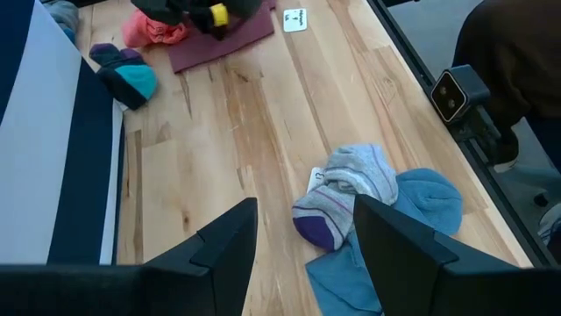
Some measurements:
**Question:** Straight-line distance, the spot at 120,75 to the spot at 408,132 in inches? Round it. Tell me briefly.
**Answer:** Looks like 15 inches.

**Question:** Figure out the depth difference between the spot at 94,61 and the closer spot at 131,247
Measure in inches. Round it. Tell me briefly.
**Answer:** Something like 6 inches.

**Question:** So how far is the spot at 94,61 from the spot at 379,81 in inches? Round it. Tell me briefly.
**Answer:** approx 18 inches

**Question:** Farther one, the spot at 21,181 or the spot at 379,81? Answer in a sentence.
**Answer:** The spot at 379,81 lies farther out.

